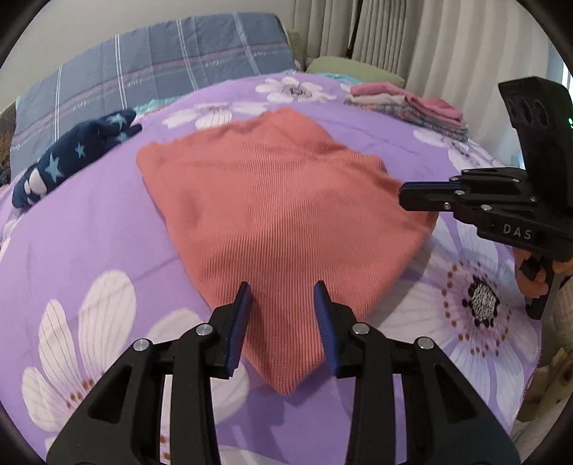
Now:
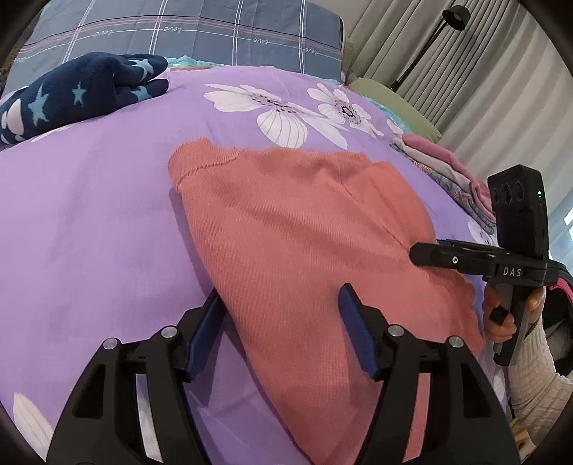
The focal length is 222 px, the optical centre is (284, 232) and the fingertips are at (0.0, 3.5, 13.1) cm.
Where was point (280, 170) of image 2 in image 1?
[198, 141]
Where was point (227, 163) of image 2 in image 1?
[164, 149]
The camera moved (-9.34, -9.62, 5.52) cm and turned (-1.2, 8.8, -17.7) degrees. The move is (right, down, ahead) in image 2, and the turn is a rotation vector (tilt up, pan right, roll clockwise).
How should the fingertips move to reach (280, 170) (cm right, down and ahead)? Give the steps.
Same point in image 1: (198, 141)
Lens distortion: too large to triangulate
Estimated depth ~ 15.4 cm
Right of the camera ~ -0.3 cm
Down from the camera ~ -4.5 cm
From the fingertips = (right, down, depth) - fingertips = (-0.3, -4.5, 15.4) - (0.0, 3.5, 13.1) = (-0.3, -8.0, 2.3) cm
Between the fingers? no
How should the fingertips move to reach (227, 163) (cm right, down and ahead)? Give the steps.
Same point in image 1: (164, 149)
Lens distortion: too large to triangulate
Estimated depth ~ 13.2 cm
Right of the camera ~ -3.6 cm
Down from the camera ~ -4.4 cm
From the fingertips = (right, down, depth) - fingertips = (-3.6, -4.4, 13.2) - (0.0, 3.5, 13.1) = (-3.6, -7.9, 0.1) cm
Between the fingers? no
